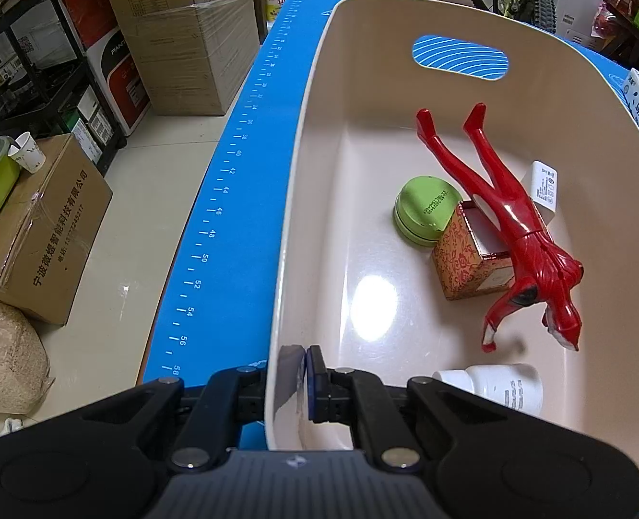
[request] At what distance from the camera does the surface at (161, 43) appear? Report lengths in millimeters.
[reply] 729
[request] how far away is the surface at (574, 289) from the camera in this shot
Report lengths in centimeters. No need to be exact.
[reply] 21
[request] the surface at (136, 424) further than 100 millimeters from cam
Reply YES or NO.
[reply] NO
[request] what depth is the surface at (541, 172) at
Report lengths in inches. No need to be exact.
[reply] 9
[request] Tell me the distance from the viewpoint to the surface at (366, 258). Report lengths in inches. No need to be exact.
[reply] 9
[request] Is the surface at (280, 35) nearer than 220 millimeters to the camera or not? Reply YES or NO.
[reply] NO
